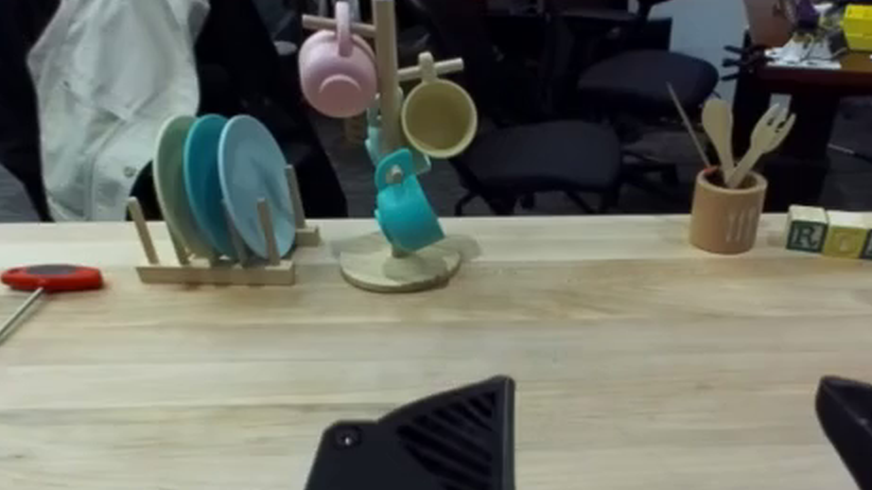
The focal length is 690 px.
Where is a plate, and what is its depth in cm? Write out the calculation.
Position in the image: (201, 154)
Edges: (202, 116), (212, 246)
Apparent size = sqrt((212 - 202)^2 + (246 - 116)^2) = 130 px
Actual size ≈ 9.8 cm
Distance from the camera = focal length * actual size / apparent size = 690 * 9.8 / 130 = 52.0 cm
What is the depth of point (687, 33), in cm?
275.7
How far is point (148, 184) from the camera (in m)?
1.17
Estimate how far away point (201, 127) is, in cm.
52.1
